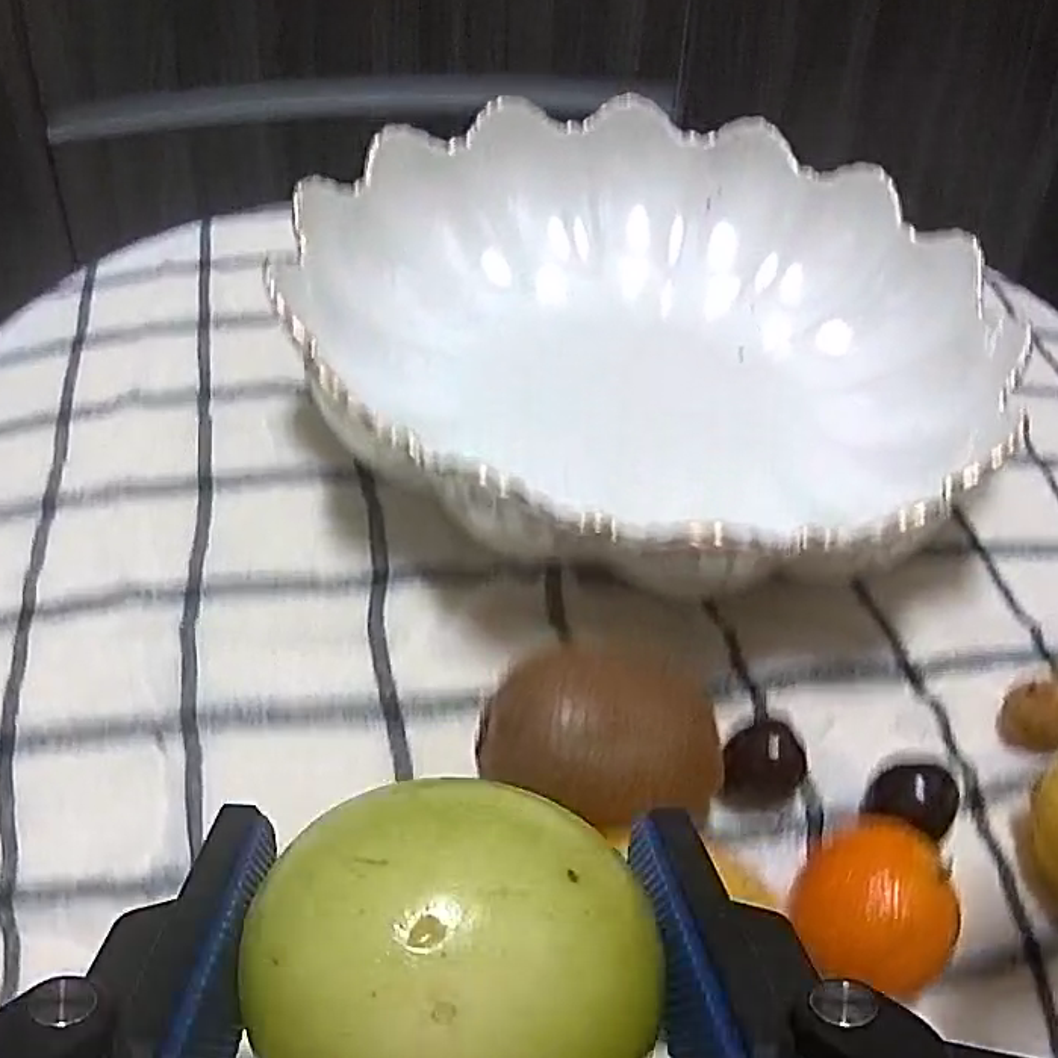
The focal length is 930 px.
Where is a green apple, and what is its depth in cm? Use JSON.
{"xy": [450, 977], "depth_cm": 7.9}
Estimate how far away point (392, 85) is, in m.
0.741
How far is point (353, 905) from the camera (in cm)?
8.4
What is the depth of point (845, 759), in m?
0.263
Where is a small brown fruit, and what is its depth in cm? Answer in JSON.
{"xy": [1039, 712], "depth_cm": 25.0}
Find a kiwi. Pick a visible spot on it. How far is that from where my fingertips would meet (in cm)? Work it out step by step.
Where the fingertips would meet: pixel (449, 832), depth ≈ 13.1 cm
Kiwi: pixel (598, 736), depth ≈ 21.8 cm
Ahead = object depth - fingertip depth = 21.8 - 13.1 = 8.7 cm
Right of the fingertips ≈ 3.5 cm
Down from the fingertips ≈ 0.0 cm
Distance = √(ahead² + right² + down²) = √(8.7² + 3.5² + 0.0²) = 9.4 cm
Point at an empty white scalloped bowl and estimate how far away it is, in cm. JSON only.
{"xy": [653, 348], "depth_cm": 37.8}
